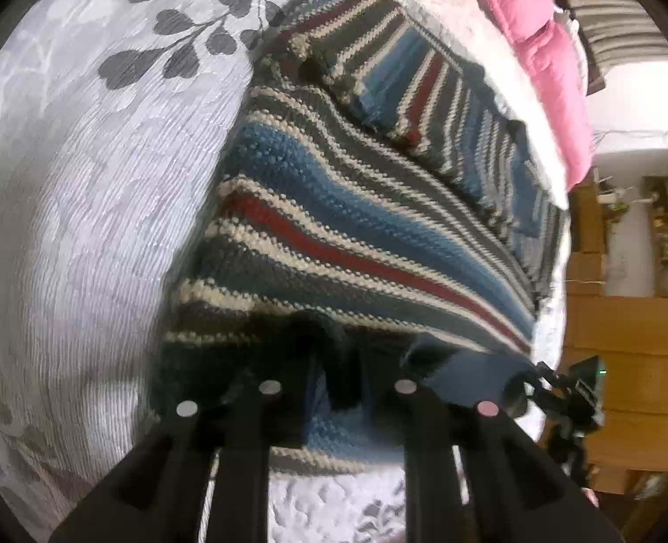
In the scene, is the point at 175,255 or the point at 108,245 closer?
the point at 108,245

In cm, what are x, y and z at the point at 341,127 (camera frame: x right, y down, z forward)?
(0.4, -8.3, 14.2)

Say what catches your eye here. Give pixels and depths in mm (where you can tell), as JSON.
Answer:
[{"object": "striped knitted sweater", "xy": [357, 229], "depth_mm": 152}, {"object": "white bedspread", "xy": [93, 202]}, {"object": "pink pillow", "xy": [538, 48]}]

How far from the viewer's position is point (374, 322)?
0.159 m

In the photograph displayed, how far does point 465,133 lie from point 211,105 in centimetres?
23.3

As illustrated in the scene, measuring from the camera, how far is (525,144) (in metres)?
0.295

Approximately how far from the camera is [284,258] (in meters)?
0.126

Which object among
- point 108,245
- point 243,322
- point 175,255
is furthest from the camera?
point 243,322

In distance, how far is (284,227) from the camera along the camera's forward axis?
124 millimetres

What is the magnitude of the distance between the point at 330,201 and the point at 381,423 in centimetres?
10.9

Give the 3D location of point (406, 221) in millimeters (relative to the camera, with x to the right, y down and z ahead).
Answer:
(48, -33, 173)

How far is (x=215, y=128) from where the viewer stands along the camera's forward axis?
0.320ft

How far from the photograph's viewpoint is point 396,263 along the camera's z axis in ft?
0.550

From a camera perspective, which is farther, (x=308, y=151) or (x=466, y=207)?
(x=466, y=207)

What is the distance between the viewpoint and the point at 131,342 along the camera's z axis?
0.082m

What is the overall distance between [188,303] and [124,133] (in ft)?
0.250

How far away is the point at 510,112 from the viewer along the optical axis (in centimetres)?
29.9

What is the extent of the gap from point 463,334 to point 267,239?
184mm
